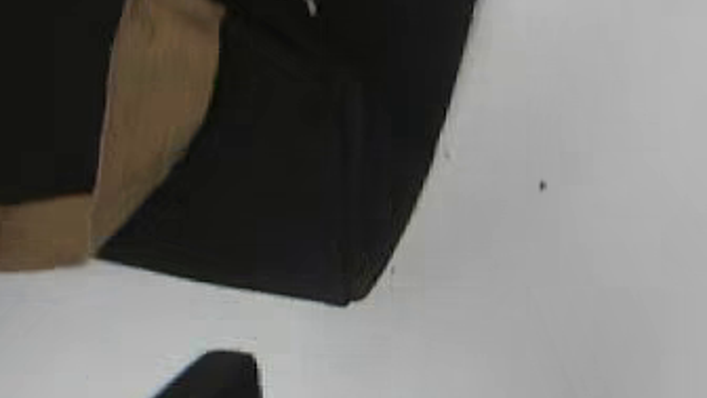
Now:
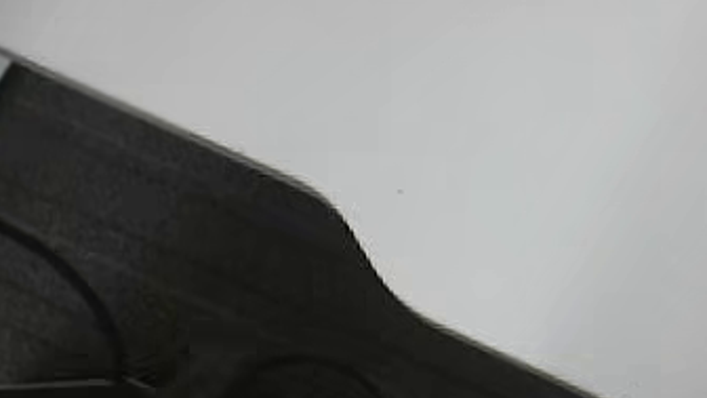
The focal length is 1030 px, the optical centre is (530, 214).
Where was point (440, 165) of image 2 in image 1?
out of view
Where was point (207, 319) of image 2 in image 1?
hidden
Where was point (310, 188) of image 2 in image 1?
out of view
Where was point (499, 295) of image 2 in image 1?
out of view
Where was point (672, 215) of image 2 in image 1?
out of view
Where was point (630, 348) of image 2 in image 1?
out of view
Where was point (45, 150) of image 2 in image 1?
out of view
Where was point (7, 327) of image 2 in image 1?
out of view
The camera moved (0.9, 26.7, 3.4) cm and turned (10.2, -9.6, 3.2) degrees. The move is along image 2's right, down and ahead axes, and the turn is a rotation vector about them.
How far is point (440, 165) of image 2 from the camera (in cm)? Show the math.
Match in image 1: out of view, so can't triangulate
Depth by eye ~ 33.5 cm
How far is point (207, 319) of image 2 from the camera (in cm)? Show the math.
Match in image 1: hidden, so can't triangulate
Depth by eye ~ 105.1 cm
